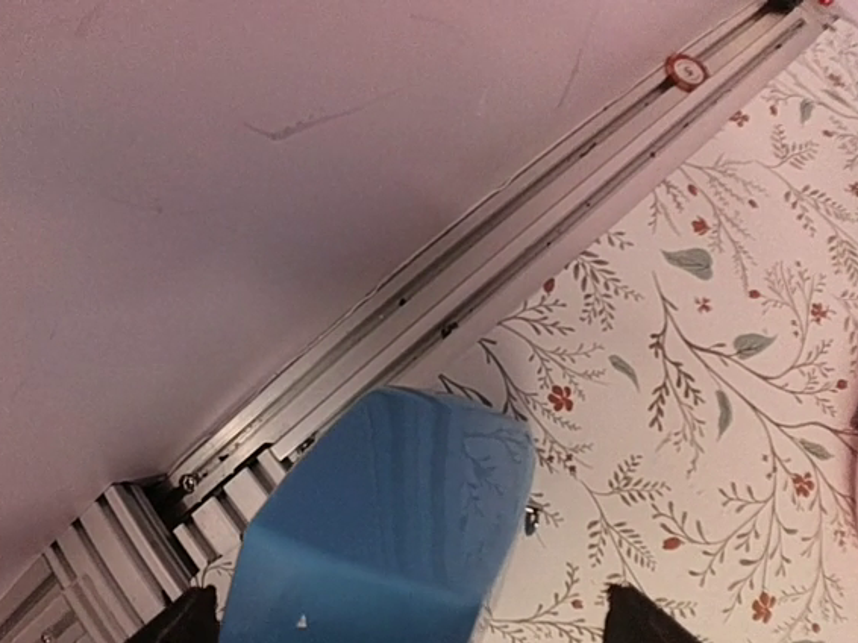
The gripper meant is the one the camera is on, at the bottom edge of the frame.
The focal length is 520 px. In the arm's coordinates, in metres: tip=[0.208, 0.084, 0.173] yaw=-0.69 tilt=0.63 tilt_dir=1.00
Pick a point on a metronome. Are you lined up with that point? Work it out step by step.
Metronome: at (376, 563)
Spot straight below the gripper: (411, 619)
Offset right in the image ≈ -0.003 m
Offset up in the image ≈ 0.017 m
Image right, in the arm's axes = (cos(yaw), sin(yaw)) = (cos(-0.69), sin(-0.69)) = (0.771, -0.637)
Image up, in the arm's axes = (-sin(yaw), cos(yaw)) = (0.637, 0.771)
Move = offset right · image right + offset up · image up = -0.003 · (0.771, -0.637) + 0.017 · (0.637, 0.771) = (0.009, 0.015) m
New position = tip + move = (0.208, 0.084) + (0.009, 0.015) = (0.217, 0.099) m
Distance to move = √(0.009² + 0.015²) = 0.017 m
Lined up (within 0.02 m)? 0.017 < 0.02, so yes
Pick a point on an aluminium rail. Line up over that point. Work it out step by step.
Aluminium rail: at (535, 228)
Spot straight below the gripper: (411, 619)
Offset right in the image ≈ 0.059 m
Offset up in the image ≈ 0.168 m
Image right, in the arm's axes = (cos(yaw), sin(yaw)) = (cos(-0.69), sin(-0.69)) = (0.771, -0.637)
Image up, in the arm's axes = (-sin(yaw), cos(yaw)) = (0.637, 0.771)
Move = offset right · image right + offset up · image up = 0.059 · (0.771, -0.637) + 0.168 · (0.637, 0.771) = (0.153, 0.092) m
New position = tip + move = (0.208, 0.084) + (0.153, 0.092) = (0.361, 0.176) m
Distance to move = √(0.153² + 0.092²) = 0.179 m
Lined up to begin with (within 0.02 m)? 0.179 ≥ 0.02, so no
